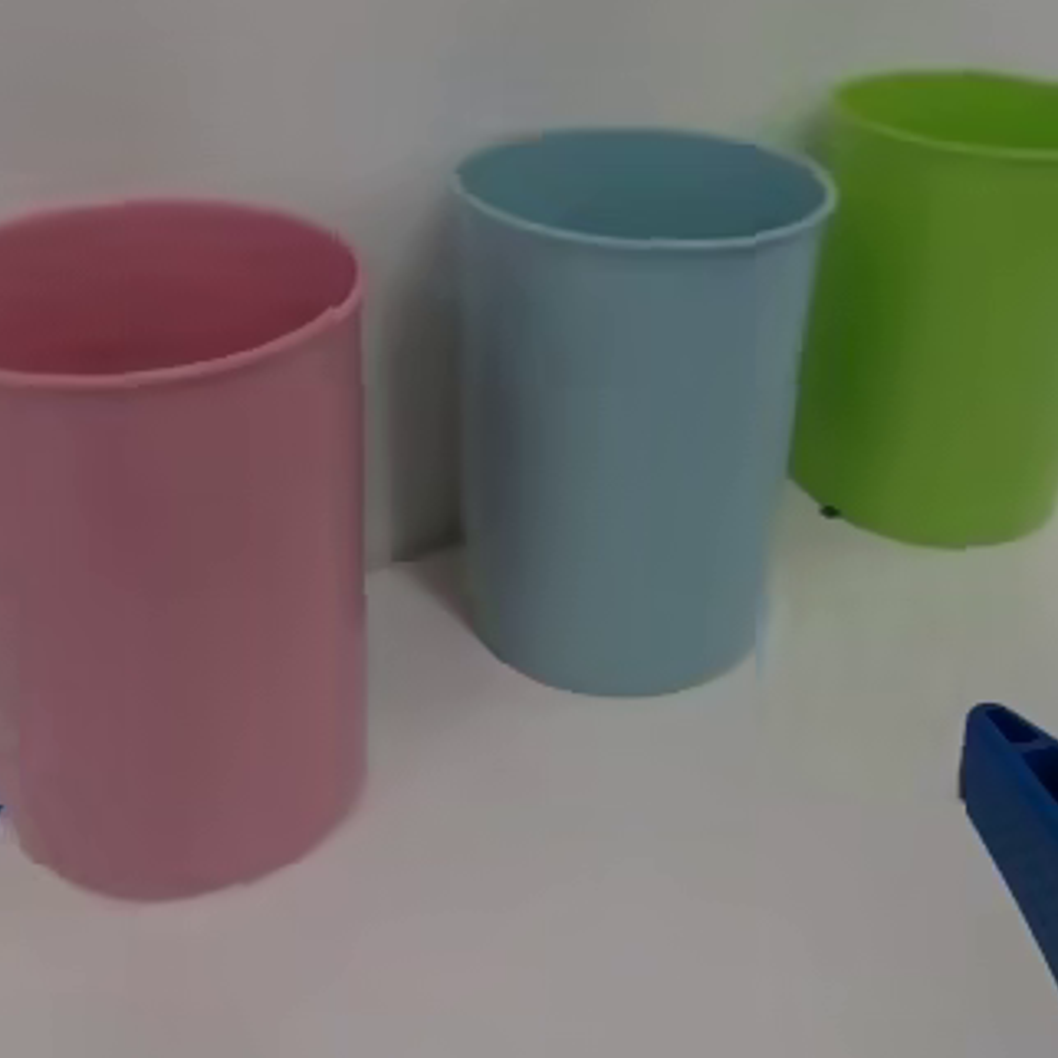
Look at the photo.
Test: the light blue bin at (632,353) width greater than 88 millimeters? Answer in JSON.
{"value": true}
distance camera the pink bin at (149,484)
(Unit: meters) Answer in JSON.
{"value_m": 0.406}
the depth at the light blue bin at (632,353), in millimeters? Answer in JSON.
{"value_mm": 512}
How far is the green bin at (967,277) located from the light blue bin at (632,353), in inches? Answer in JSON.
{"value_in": 8.8}
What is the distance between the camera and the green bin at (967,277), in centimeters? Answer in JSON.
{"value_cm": 63.8}
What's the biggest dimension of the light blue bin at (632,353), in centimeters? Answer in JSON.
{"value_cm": 26.5}
